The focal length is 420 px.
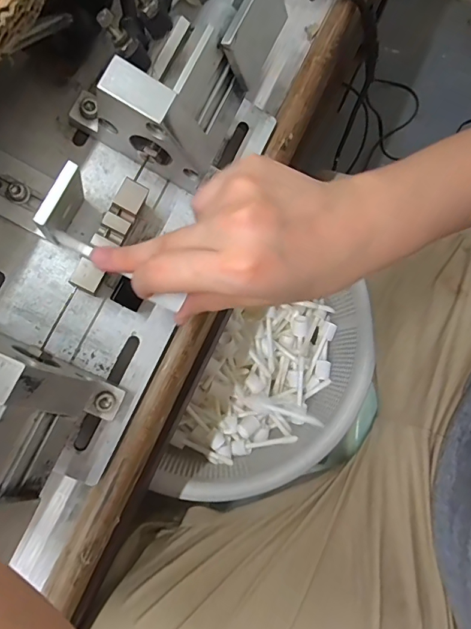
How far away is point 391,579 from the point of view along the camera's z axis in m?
0.346

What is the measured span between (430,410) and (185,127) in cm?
31.9

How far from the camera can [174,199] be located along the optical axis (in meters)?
0.282

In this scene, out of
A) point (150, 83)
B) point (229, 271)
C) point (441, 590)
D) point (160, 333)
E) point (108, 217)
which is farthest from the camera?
point (441, 590)

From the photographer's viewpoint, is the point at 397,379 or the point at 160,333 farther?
the point at 397,379

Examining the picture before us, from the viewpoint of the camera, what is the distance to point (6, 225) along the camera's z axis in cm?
24.9

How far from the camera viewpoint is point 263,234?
0.591ft

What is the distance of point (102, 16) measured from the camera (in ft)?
0.641

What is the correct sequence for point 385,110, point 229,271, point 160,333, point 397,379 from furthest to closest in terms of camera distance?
point 385,110, point 397,379, point 160,333, point 229,271

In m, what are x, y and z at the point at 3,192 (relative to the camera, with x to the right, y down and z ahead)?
(-0.140, -0.074, 0.246)

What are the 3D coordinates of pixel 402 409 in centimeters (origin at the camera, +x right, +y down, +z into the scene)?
(15.6, 8.8, 40.6)

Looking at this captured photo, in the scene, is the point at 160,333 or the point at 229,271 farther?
the point at 160,333

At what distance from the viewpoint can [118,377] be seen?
27.1 centimetres

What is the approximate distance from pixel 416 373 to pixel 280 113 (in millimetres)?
268

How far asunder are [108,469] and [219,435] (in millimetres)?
234

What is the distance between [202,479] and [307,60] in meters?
0.406

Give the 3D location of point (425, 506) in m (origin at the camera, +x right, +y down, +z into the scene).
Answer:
(0.157, 0.158, 0.364)

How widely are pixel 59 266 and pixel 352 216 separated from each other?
0.178 m

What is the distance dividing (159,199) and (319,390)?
0.338m

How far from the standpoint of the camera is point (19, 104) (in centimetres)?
25.4

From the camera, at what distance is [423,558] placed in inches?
13.79

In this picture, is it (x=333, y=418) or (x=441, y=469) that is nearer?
(x=441, y=469)

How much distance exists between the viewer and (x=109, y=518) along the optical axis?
10.94 inches
